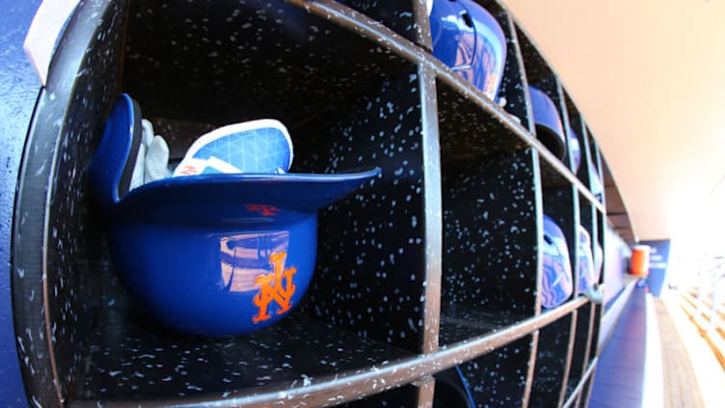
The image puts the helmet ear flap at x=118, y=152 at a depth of 37.9 centimetres.
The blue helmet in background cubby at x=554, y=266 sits 90.2 centimetres from the camera.
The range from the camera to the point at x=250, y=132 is 42.5 centimetres.
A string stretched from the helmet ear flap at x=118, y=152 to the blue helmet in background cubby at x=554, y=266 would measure 86.1 centimetres.
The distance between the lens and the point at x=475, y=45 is 66.6 centimetres.
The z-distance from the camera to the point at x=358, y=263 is 53.6 centimetres.
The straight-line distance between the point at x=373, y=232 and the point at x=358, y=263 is 4.7 centimetres.
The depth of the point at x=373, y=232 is 52.6 centimetres.
